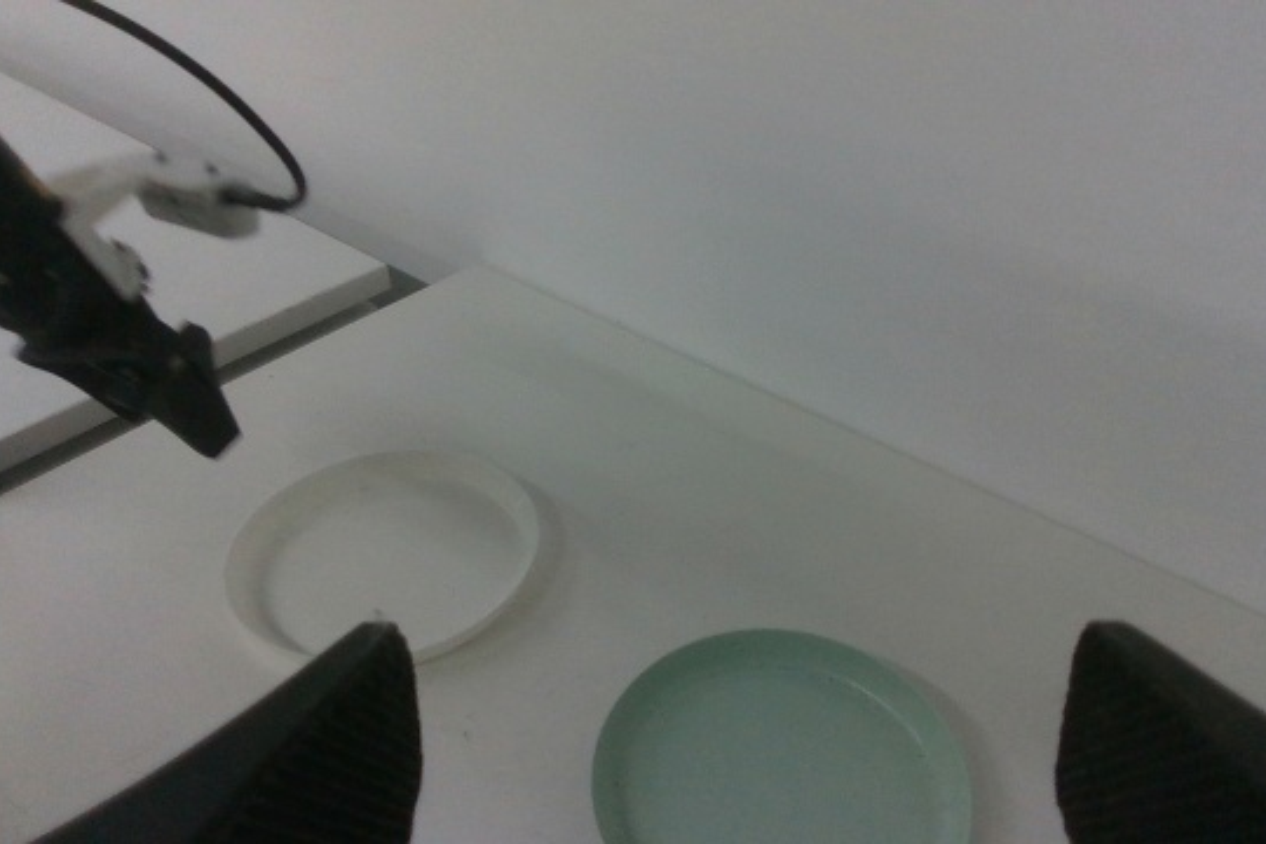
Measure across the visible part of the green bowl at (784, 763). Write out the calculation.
True size ≈ 18.6 cm
Opposite edges: (599, 736), (957, 736)
Apparent size = 957 - 599 = 358 px
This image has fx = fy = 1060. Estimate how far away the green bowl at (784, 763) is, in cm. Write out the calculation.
Distance from the camera = focal length * true size / apparent size = 1060 * 18.6 / 358 = 55.1 cm
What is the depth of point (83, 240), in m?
0.484
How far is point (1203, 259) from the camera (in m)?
0.572
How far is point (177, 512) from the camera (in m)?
0.692
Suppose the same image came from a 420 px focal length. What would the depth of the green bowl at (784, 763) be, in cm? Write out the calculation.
Distance from the camera = focal length * true size / apparent size = 420 * 18.6 / 358 = 21.8 cm
